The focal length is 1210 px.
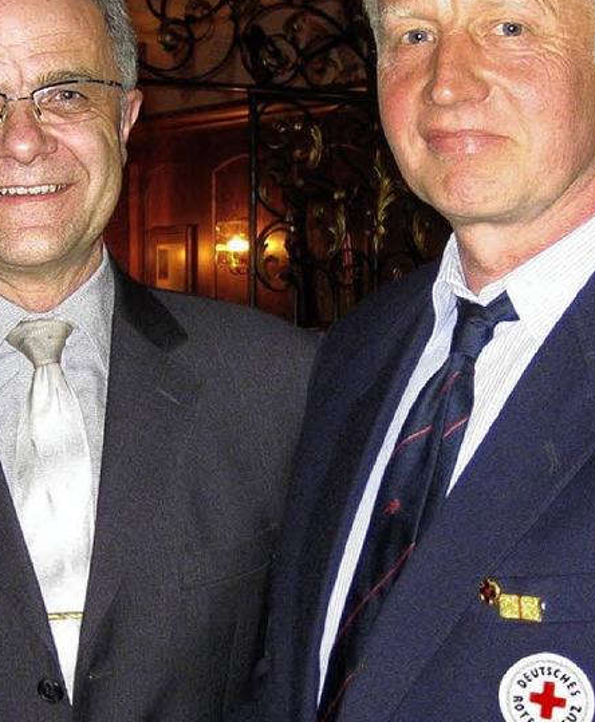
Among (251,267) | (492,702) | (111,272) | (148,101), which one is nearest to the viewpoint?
(492,702)

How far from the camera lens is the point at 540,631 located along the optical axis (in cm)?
116

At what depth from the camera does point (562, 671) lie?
3.76ft

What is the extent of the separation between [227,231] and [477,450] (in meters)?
5.80

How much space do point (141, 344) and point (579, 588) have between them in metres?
0.81

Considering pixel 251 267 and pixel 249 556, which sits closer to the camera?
pixel 249 556

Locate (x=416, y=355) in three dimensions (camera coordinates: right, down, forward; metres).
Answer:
(0.15, -0.01, 1.59)

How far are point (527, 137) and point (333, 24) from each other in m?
4.17

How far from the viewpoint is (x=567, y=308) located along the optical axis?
1.33m

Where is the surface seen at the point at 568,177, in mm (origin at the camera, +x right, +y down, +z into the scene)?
(305, -206, 1376)

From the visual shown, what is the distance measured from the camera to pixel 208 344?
183 centimetres

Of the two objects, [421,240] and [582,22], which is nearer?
[582,22]

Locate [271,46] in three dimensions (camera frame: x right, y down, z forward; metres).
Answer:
(-0.11, -1.35, 5.24)

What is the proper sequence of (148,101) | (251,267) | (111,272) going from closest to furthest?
(111,272) < (251,267) < (148,101)

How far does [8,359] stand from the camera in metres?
1.69

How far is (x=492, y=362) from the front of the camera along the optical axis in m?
1.38

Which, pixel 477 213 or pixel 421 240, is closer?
pixel 477 213

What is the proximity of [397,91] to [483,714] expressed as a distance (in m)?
0.74

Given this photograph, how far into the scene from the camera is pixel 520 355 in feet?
4.47

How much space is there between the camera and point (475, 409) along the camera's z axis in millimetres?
1358

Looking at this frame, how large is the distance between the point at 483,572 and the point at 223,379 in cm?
68

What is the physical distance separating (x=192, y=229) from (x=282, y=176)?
1.81m

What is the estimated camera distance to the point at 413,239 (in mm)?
5480
